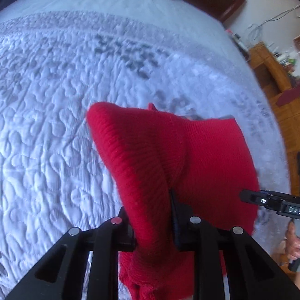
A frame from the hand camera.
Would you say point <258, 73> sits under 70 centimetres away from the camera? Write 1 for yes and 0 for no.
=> 0
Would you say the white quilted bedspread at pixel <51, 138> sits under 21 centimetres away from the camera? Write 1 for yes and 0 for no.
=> 1
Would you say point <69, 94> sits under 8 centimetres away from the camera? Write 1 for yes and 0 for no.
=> 0
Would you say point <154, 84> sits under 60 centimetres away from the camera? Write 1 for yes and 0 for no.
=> 1
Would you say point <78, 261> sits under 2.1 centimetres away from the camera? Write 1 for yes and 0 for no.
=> 0
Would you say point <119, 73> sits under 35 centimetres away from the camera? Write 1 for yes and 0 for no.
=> 1
